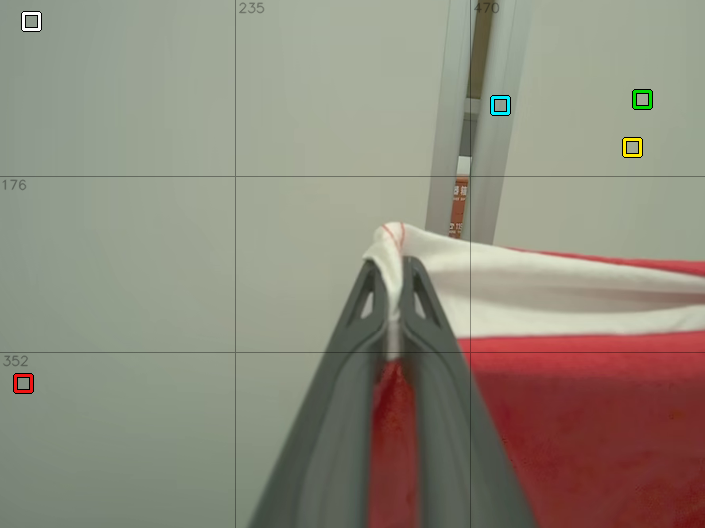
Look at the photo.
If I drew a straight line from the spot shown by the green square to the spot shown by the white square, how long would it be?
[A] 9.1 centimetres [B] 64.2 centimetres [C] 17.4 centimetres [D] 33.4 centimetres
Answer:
B
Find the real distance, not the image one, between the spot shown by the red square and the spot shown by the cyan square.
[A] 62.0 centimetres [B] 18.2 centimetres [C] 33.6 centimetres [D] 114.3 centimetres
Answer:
A
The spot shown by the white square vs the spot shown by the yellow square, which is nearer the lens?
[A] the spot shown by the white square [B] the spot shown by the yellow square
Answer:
A
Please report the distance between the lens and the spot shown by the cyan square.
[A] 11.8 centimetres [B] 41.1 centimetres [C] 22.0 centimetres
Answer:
B
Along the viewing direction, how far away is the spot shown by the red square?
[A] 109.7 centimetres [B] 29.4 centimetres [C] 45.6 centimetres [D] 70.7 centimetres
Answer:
C
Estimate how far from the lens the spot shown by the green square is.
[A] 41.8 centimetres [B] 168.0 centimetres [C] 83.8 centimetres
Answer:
A
